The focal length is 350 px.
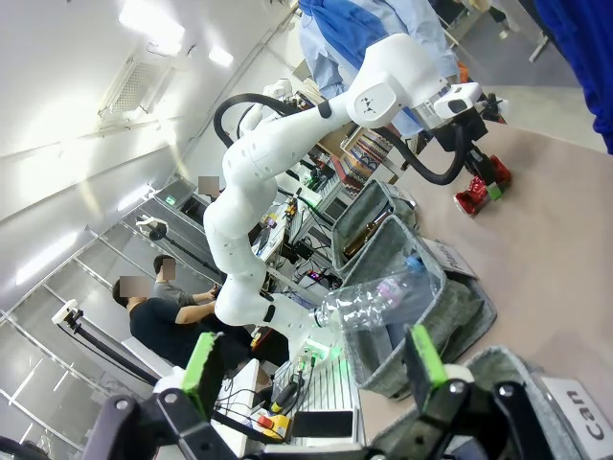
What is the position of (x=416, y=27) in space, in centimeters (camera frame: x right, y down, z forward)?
(32.0, -61.6, 85.1)

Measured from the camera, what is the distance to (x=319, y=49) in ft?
3.753

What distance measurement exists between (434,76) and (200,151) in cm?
502.9

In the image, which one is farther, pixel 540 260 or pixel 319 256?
pixel 319 256

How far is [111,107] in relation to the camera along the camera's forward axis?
8.739ft

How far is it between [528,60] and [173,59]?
3.370 meters

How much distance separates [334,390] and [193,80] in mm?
4060

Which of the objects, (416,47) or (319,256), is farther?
(319,256)

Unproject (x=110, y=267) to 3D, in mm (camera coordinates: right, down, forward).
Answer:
(-2201, 333, 3468)

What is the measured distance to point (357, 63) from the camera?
102.3 centimetres

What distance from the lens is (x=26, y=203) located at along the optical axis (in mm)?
2323

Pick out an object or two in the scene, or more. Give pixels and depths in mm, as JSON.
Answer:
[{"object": "red can", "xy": [476, 197], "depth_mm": 603}]

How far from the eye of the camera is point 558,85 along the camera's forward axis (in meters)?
1.691

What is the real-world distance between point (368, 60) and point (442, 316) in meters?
0.427

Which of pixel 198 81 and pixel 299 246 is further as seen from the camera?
pixel 198 81

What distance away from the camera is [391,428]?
375mm

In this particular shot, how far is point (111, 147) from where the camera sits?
3.209 m

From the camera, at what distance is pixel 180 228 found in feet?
14.420
